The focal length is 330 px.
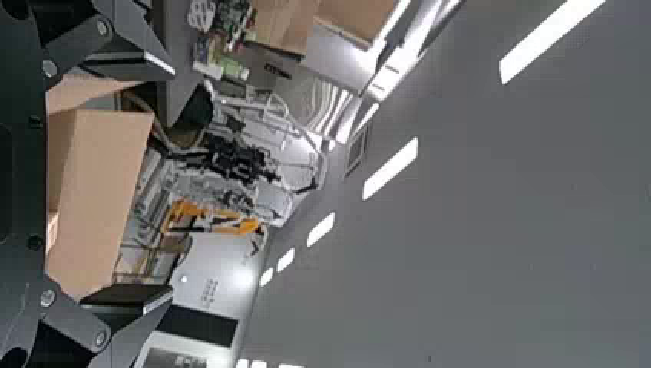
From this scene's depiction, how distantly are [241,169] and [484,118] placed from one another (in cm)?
218.3

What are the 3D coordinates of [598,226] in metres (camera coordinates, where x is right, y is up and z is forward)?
(1.304, -0.211, 1.579)

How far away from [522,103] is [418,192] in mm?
1229

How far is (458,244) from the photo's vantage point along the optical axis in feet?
8.003

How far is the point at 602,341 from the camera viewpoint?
4.572 feet

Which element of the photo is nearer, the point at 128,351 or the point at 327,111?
the point at 128,351

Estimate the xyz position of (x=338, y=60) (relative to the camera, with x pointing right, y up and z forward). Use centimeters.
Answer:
(18.4, 182.7, 496.1)

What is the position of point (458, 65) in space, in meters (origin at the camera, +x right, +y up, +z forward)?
(1.385, 1.234, 3.471)

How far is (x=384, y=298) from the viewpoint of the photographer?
3096 mm

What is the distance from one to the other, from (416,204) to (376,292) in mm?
943

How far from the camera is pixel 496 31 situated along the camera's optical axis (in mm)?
3045

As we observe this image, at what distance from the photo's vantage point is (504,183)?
2.248 meters

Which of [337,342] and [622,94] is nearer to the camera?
[622,94]

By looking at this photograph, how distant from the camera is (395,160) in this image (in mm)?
4014

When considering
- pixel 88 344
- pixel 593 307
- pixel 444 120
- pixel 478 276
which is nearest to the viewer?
pixel 88 344

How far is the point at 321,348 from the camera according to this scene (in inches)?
154.04

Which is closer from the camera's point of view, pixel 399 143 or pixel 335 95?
pixel 399 143

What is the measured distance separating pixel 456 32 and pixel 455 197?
2.193 meters

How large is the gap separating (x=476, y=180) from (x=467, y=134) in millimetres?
532

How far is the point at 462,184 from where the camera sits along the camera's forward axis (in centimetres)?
266.2

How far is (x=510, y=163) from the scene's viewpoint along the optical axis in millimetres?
2255

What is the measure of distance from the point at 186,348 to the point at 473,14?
7.813 m

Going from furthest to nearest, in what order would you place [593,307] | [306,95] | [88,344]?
[306,95]
[593,307]
[88,344]
